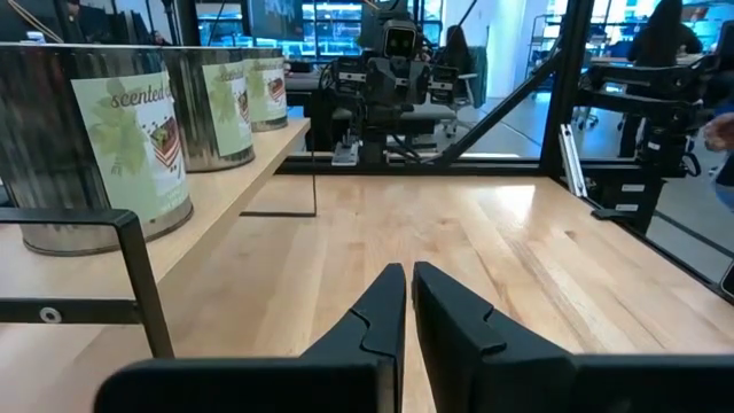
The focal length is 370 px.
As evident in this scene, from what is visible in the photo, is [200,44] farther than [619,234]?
Yes

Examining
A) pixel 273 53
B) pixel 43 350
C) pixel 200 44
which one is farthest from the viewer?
pixel 200 44

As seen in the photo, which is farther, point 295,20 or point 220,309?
point 295,20

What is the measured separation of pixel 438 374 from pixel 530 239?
0.471m

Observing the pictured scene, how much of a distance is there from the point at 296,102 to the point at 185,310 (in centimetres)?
80.7

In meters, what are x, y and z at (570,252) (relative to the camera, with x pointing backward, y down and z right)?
(-0.470, 0.055, 0.255)

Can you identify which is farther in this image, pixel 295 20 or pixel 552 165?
pixel 295 20

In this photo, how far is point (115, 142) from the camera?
0.523 ft

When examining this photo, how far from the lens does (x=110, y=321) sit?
0.482 feet

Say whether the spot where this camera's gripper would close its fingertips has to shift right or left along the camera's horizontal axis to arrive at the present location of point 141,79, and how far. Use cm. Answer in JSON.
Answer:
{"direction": "left", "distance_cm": 11.0}

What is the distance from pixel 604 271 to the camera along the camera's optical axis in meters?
0.430

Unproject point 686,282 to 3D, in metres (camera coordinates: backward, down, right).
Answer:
(-0.408, 0.081, 0.352)

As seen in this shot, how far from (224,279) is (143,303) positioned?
0.934ft

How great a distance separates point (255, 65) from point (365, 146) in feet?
1.219

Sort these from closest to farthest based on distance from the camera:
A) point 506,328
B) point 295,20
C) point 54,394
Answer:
point 506,328, point 54,394, point 295,20

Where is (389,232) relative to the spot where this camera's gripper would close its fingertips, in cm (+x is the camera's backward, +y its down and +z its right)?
(-41.3, 1.2, 1.7)

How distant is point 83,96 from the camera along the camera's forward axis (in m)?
0.146

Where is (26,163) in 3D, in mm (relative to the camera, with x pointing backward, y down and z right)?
(-152, -19, -142)

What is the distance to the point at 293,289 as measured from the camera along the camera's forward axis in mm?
397

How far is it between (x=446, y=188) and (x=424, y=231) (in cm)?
18.9

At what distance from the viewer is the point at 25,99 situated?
0.141 metres

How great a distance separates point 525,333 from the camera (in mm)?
65

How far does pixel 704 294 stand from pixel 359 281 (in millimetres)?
369

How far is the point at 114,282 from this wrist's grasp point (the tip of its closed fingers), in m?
0.124

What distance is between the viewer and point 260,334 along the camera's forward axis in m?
0.334

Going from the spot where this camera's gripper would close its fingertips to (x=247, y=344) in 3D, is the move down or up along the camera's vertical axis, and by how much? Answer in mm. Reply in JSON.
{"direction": "down", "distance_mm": 98}

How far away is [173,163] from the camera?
0.616 feet
